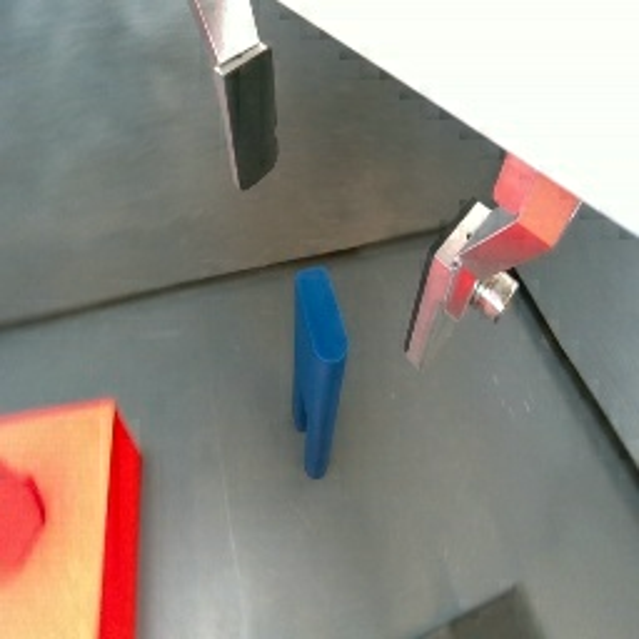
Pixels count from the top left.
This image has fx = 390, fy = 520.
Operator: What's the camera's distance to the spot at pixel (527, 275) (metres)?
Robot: 0.309 metres.
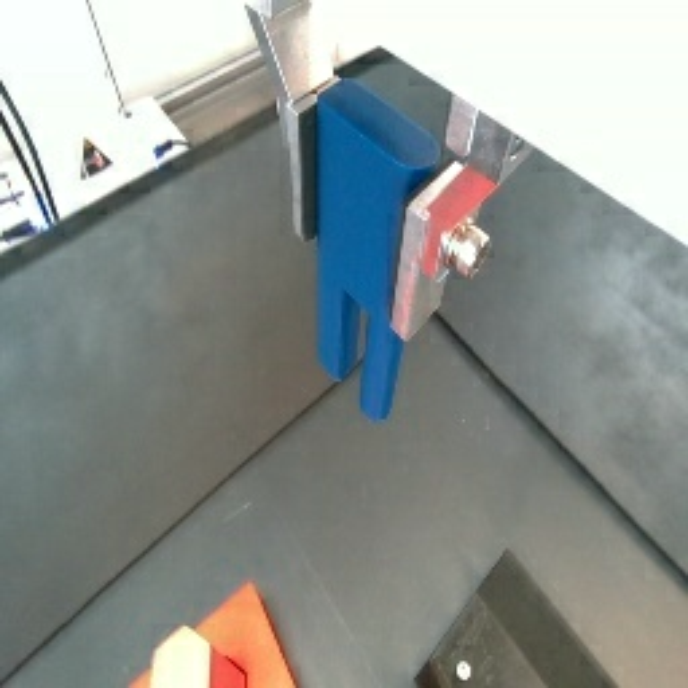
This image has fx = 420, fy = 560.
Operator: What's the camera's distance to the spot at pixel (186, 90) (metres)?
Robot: 0.792 metres.
